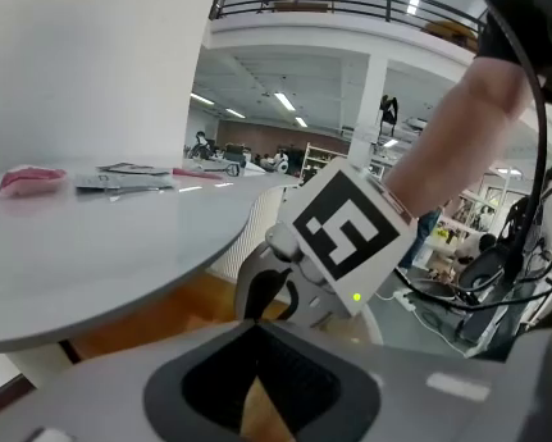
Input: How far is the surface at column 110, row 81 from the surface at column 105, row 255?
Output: roughly 27.0 inches
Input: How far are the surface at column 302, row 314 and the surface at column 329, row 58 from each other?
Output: 142.5 inches
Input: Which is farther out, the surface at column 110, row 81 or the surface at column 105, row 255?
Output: I'd go with the surface at column 110, row 81.
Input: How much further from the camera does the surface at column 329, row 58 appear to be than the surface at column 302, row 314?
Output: 92.7 inches farther.
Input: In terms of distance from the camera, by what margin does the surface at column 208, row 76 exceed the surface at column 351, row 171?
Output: 139.4 inches, approximately.
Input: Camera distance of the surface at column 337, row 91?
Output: 141.9 inches, roughly.
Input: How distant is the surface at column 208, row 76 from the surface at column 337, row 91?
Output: Roughly 111.1 inches.
